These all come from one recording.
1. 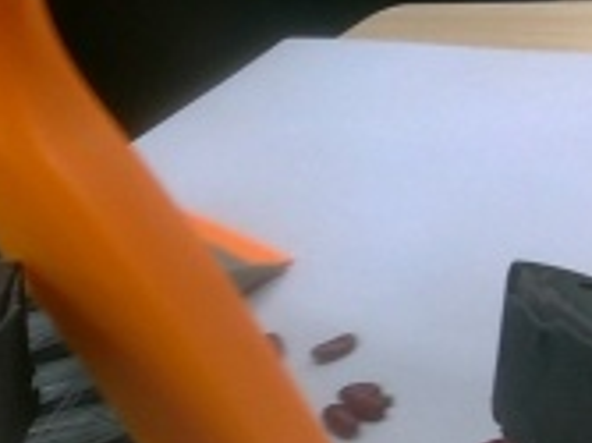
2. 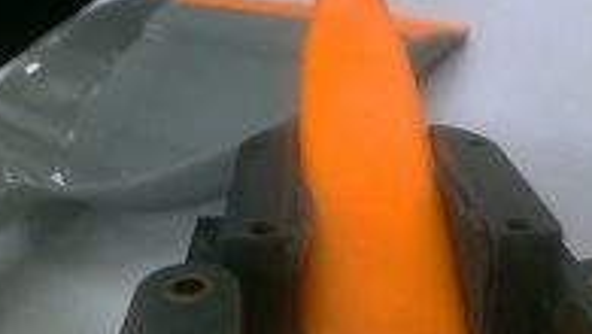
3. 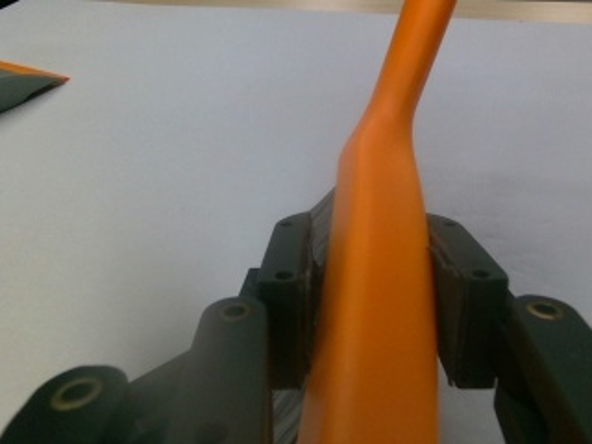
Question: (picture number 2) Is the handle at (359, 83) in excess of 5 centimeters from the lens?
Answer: Yes.

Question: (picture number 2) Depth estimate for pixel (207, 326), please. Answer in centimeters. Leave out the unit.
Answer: 6.5

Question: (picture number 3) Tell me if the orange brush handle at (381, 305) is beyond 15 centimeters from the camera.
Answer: No.

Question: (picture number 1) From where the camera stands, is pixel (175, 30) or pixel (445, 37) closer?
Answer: pixel (445, 37)

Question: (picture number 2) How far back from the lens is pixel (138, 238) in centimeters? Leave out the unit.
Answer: 22.9

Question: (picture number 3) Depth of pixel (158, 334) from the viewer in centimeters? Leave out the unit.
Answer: 15.9

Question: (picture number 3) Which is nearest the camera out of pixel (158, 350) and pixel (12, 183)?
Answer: pixel (158, 350)

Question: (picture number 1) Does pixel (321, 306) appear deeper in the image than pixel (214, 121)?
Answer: No.

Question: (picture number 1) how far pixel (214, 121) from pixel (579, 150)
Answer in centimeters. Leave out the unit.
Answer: 26.3

